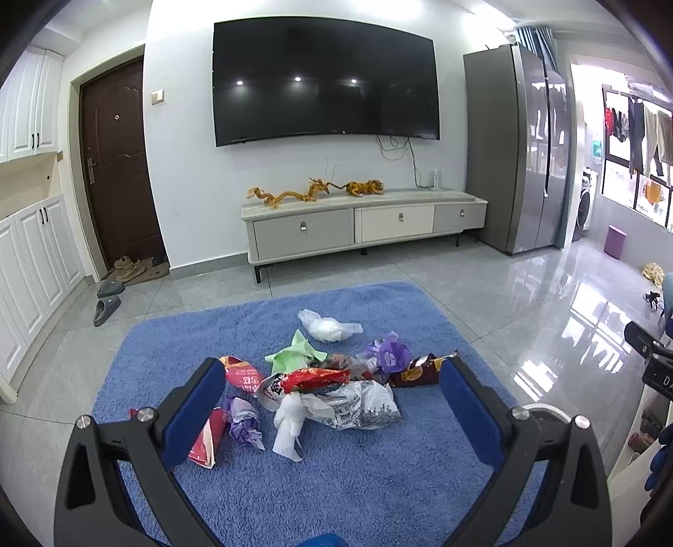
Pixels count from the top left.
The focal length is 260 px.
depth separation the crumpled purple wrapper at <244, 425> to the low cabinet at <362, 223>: 131.0 cm
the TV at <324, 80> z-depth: 121.1 cm
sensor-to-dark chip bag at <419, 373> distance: 27.8 cm
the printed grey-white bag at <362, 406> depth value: 23.8 cm
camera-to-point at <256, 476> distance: 19.7 cm
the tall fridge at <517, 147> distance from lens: 130.9 cm
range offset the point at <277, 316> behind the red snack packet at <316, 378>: 17.3 cm
